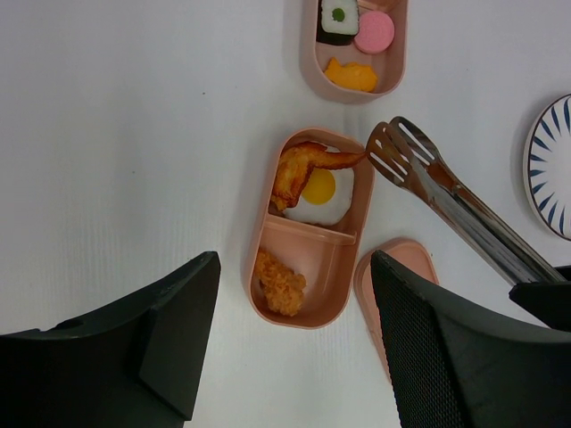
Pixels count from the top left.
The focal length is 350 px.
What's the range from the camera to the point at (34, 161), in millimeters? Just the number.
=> 300
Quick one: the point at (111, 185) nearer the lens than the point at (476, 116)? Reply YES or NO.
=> YES
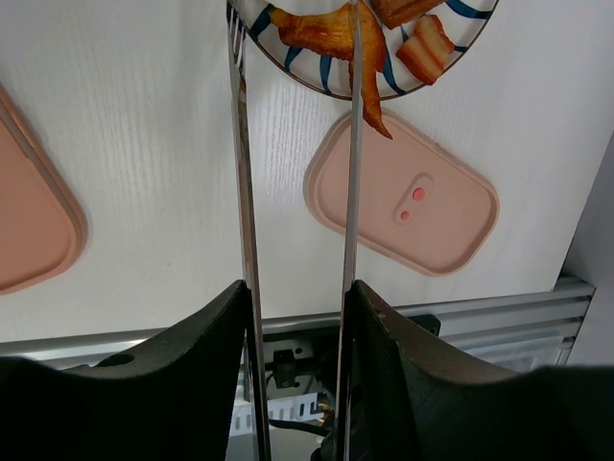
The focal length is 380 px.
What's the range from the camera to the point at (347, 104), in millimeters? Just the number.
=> 277
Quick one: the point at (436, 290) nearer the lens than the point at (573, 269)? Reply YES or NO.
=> YES
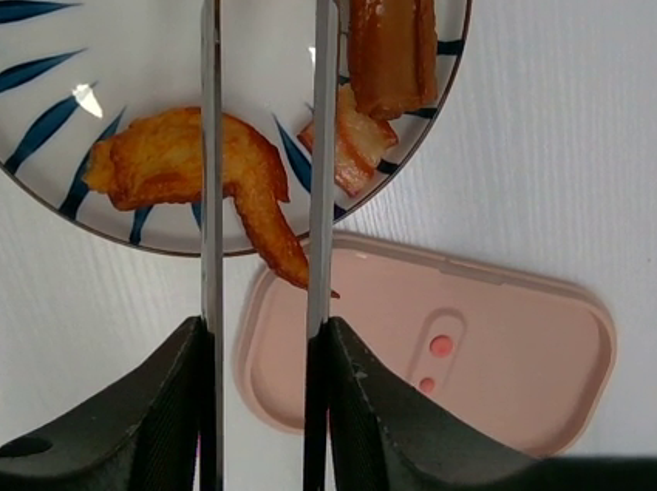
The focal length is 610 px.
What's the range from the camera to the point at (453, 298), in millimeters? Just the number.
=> 291
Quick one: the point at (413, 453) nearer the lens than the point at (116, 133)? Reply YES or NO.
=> YES
